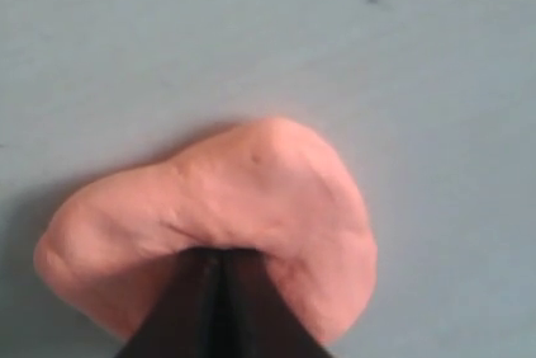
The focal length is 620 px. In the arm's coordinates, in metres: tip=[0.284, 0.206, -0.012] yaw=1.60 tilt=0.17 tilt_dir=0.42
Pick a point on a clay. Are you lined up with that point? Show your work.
Clay: pixel (264, 187)
Spot straight below the gripper: (217, 250)
Error right in the image ~ 0.007 m
Error up in the image ~ 0.023 m
Image right, in the arm's axes = (cos(yaw), sin(yaw)) = (cos(1.60), sin(1.60)) = (-0.029, 1.000)
Image up, in the arm's axes = (-sin(yaw), cos(yaw)) = (-1.000, -0.029)
Move = error right * image right + error up * image up = 0.007 * (-0.029, 1.000) + 0.023 * (-1.000, -0.029) = (-0.023, 0.006) m
New position = tip + move = (0.284, 0.206) + (-0.023, 0.006) = (0.261, 0.212) m
Distance to move = sqrt((-0.023)**2 + 0.006**2) = 0.024 m
Lined up (within 0.02 m)? 0.024 >= 0.02, so no
